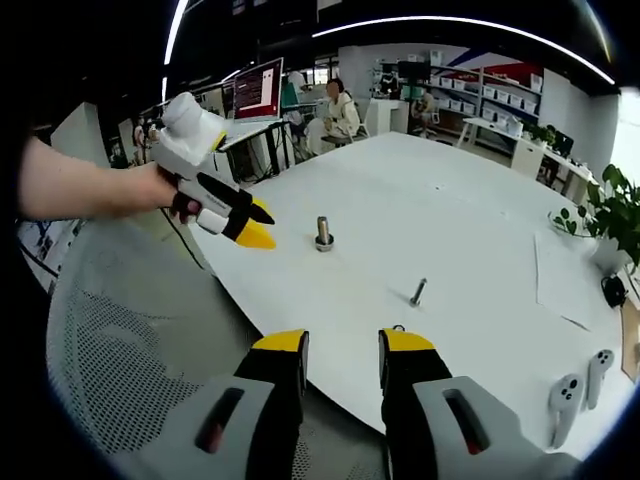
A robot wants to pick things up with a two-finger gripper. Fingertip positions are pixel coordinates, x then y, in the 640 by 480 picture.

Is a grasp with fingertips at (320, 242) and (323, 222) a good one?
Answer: Yes

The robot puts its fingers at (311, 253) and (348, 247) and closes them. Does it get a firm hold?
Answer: No

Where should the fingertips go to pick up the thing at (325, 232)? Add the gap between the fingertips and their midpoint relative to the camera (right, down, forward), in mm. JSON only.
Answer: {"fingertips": [[307, 234], [340, 230]], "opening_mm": 61, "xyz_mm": [-19, -12, 388]}

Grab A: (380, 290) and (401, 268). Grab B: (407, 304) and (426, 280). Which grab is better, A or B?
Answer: B

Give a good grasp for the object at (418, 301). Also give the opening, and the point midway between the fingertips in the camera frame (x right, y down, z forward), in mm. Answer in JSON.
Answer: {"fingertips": [[408, 287], [429, 298]], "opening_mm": 36, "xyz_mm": [123, 78, 283]}

